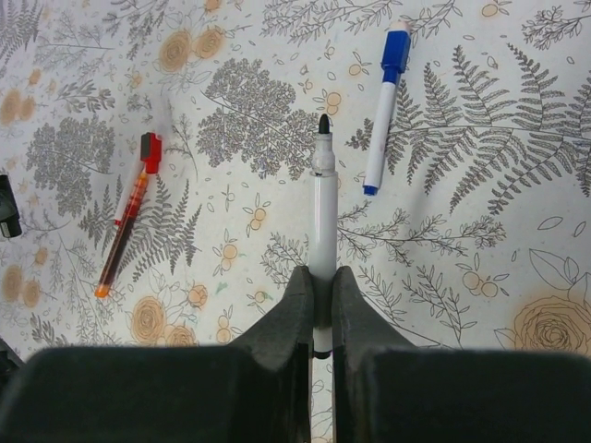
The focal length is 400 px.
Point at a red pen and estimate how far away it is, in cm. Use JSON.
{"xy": [150, 142], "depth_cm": 33.7}
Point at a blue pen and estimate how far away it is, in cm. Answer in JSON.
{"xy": [396, 43], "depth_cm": 24.7}
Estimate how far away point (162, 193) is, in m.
0.337
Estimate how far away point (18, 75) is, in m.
0.484
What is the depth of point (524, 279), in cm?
20.7
